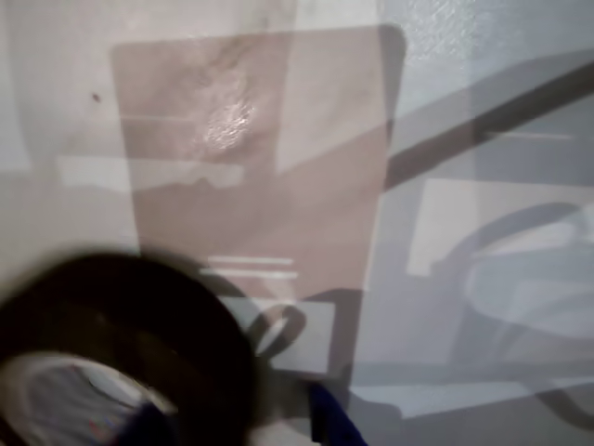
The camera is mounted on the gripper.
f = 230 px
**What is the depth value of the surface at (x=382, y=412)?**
122mm

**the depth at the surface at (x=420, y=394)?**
113mm

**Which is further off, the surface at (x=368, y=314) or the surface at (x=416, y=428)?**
the surface at (x=416, y=428)

